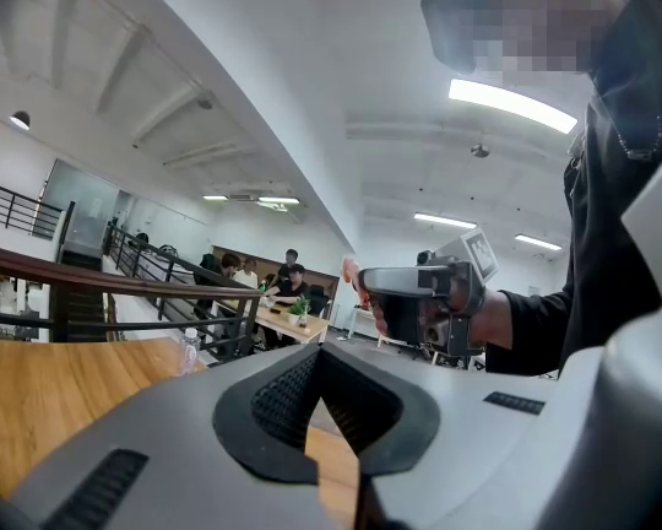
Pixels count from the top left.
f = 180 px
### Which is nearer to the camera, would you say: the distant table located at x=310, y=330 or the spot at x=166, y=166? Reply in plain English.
The nearer one is the distant table located at x=310, y=330.

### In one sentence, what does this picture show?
A wide-angle view past a grey device with black jaws shows a person in dark clothes holding a dark gadget in an office-like room where others gather at a table.

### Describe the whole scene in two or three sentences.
The view is from a robot or gripper camera in a bright, white-walled room with a high ceiling and lit light panels. On the right, a person in dark clothing with a pixelated face holds a dark device, while a few people gather around a wooden table with a green plant in the background. Dark railings run along the left, near a wooden surface with a clear bottle.

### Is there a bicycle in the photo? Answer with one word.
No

